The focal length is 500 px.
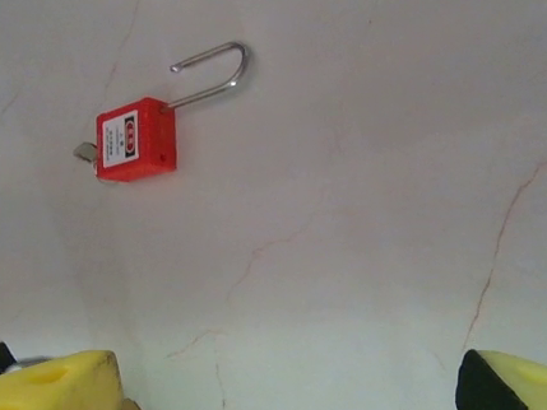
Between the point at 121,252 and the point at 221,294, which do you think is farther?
the point at 121,252

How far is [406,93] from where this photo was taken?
0.665 feet

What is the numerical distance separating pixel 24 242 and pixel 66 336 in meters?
0.086

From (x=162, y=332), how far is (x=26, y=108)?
22.1 centimetres

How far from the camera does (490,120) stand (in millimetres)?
182

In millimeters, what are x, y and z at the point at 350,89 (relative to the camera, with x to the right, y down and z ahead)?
(34, -51, 218)

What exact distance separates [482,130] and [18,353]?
345 mm

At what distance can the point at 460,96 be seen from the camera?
18.9 centimetres

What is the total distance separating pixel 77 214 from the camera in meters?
0.333

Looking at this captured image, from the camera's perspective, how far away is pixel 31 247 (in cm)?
36.4

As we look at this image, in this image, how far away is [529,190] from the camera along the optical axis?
173mm

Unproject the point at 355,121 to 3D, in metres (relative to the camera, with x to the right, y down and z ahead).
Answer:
(0.035, -0.036, 0.216)

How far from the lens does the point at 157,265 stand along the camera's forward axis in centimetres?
28.3

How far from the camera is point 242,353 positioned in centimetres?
24.2

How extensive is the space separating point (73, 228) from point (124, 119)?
3.88 inches

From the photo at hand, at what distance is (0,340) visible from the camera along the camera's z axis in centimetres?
38.0

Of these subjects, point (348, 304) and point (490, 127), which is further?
point (348, 304)

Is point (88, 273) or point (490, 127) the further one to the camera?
point (88, 273)

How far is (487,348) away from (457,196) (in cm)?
5.6

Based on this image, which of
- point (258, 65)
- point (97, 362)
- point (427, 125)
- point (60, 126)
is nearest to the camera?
point (97, 362)

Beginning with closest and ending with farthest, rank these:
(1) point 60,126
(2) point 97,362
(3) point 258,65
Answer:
(2) point 97,362, (3) point 258,65, (1) point 60,126

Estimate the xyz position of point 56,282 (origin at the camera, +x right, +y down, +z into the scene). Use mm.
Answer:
(-146, 52, 341)

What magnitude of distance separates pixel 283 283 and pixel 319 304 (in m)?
0.021
